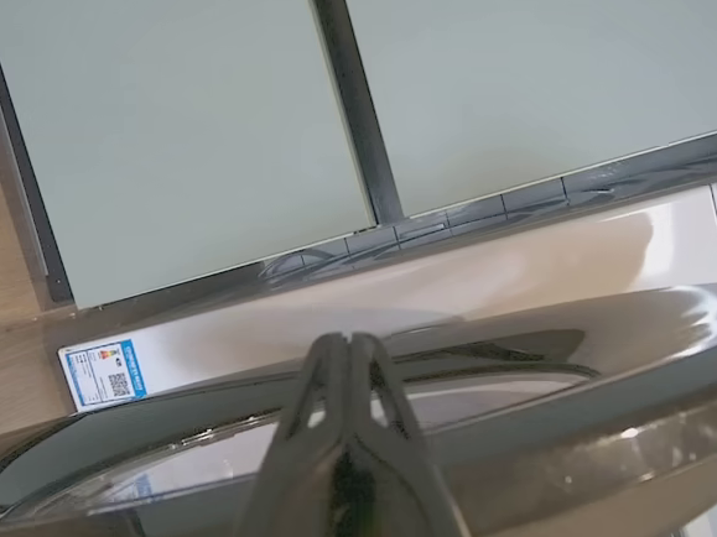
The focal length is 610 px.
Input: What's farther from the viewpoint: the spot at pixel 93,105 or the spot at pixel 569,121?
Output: the spot at pixel 93,105
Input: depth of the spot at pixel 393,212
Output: 51.7 centimeters
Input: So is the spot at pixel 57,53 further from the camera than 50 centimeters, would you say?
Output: yep
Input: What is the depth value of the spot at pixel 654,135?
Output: 42.7 centimeters
